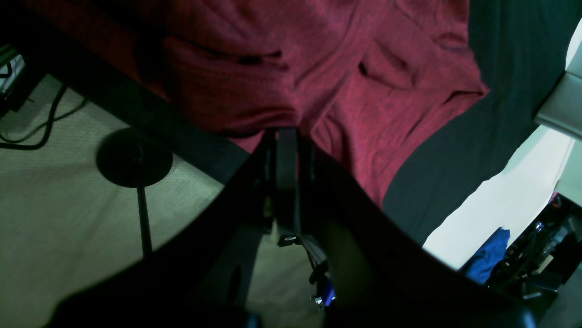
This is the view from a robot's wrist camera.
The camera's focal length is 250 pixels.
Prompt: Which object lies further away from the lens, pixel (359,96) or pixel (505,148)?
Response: pixel (505,148)

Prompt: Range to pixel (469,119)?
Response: approximately 30.4 cm

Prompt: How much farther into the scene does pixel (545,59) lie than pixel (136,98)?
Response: approximately 23.4 cm

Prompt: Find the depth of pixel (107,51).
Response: approximately 9.8 cm

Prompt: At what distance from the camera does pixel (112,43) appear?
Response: approximately 9.7 cm

